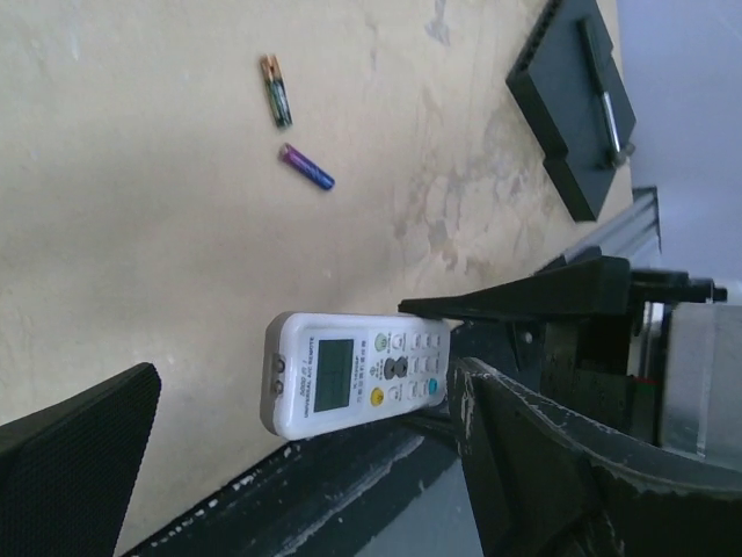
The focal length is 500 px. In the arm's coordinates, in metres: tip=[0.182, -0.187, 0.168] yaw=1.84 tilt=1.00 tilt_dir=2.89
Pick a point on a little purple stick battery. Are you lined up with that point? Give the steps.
Little purple stick battery: pixel (292, 157)
Spot straight below the gripper: (141, 319)
Error right in the picture: about 0.092 m
Error up in the picture: about 0.100 m
Picture right, in the arm's axes = (cos(yaw), sin(yaw)) = (cos(1.84), sin(1.84)) = (-0.266, 0.964)
Picture up, in the arm's axes = (-sin(yaw), cos(yaw)) = (-0.964, -0.266)
Move = error right * picture right + error up * picture up = 0.092 * (-0.266, 0.964) + 0.100 * (-0.964, -0.266) = (-0.121, 0.062) m
Goal = tip + move = (0.182, -0.187) + (-0.121, 0.062) = (0.061, -0.125) m
Distance to move = sqrt((-0.121)^2 + 0.062^2) = 0.136 m
Lined up (within 0.02 m)? 0.136 >= 0.02, so no
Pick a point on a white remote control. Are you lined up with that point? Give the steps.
White remote control: pixel (354, 366)
Spot straight below the gripper: (141, 319)
Error right in the picture: about 0.054 m
Error up in the picture: about -0.013 m
Picture right, in the arm's axes = (cos(yaw), sin(yaw)) = (cos(1.84), sin(1.84)) = (-0.266, 0.964)
Picture up, in the arm's axes = (-sin(yaw), cos(yaw)) = (-0.964, -0.266)
Move = error right * picture right + error up * picture up = 0.054 * (-0.266, 0.964) + (-0.013) * (-0.964, -0.266) = (-0.002, 0.056) m
Goal = tip + move = (0.182, -0.187) + (-0.002, 0.056) = (0.180, -0.131) m
Distance to move = sqrt((-0.002)^2 + 0.056^2) = 0.056 m
Lined up (within 0.02 m)? 0.056 >= 0.02, so no
